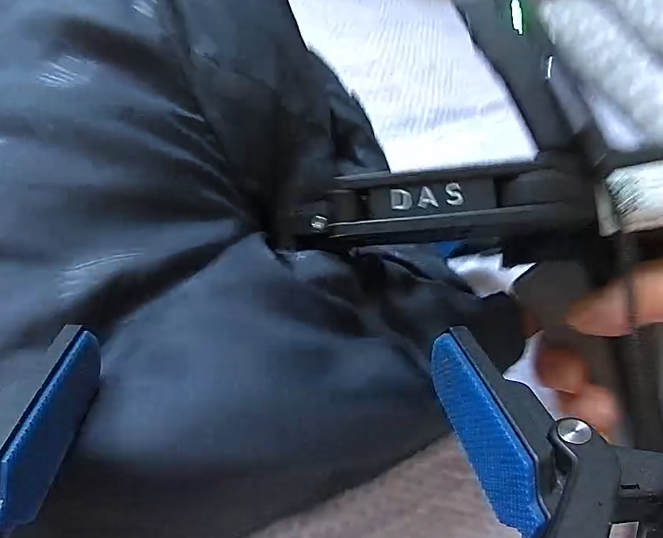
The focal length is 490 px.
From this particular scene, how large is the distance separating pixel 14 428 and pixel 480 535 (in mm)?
182

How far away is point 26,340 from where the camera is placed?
103mm

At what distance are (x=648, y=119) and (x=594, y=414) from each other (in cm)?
43.3

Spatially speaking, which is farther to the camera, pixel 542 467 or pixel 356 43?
pixel 356 43

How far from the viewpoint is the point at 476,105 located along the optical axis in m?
0.385

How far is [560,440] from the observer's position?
0.244 feet

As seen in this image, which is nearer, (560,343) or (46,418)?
(46,418)

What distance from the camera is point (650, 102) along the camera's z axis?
1.369ft

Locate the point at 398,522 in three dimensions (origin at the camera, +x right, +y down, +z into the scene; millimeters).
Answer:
(30, 102, 176)

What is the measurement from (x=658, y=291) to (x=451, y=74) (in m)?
0.328

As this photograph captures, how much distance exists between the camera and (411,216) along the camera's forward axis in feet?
0.508

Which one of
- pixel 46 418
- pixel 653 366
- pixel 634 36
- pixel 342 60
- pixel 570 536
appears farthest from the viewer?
pixel 634 36

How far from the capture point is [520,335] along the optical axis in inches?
6.47

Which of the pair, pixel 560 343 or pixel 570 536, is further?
pixel 560 343

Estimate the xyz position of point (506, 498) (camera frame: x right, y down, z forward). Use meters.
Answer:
(0.032, 0.041, 0.076)

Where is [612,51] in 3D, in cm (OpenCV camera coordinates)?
(32.3, -22.3, 43.8)

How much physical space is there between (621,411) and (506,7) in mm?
138

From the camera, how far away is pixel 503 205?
0.149 m

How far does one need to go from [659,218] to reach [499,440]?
0.089 m

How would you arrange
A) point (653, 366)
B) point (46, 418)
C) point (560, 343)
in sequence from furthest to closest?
point (560, 343)
point (653, 366)
point (46, 418)

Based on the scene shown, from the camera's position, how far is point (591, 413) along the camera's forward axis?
0.145 meters

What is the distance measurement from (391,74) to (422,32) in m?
0.106

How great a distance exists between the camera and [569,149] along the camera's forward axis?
136mm
